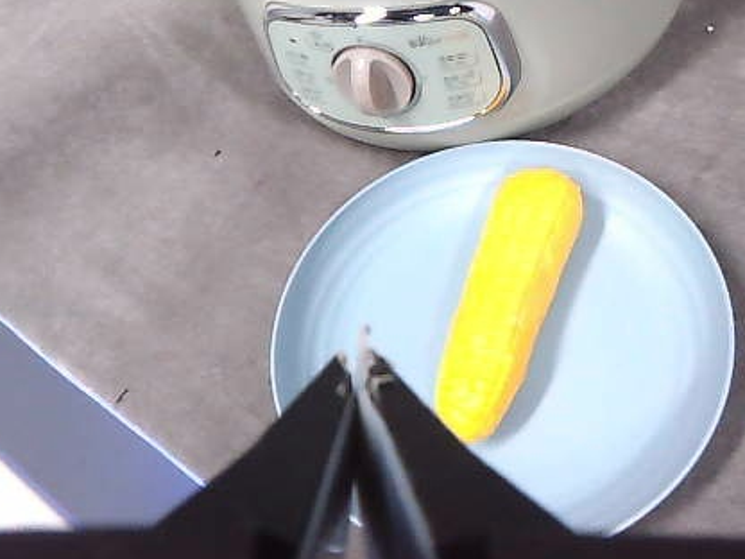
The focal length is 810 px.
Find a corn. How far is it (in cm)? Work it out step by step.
Location: (509, 300)
Endpoints: (462, 288), (543, 318)
Apparent size = √((543 − 462)² + (318 − 288)²) = 86 px
True size ≈ 3.7 cm
Distance = focal length × true size ÷ apparent size = 810 × 3.7 ÷ 86 = 34.8 cm
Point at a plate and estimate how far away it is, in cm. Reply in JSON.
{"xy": [667, 382], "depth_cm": 33.3}
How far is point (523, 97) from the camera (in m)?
0.382
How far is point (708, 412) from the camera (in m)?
0.307
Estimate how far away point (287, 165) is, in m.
0.475
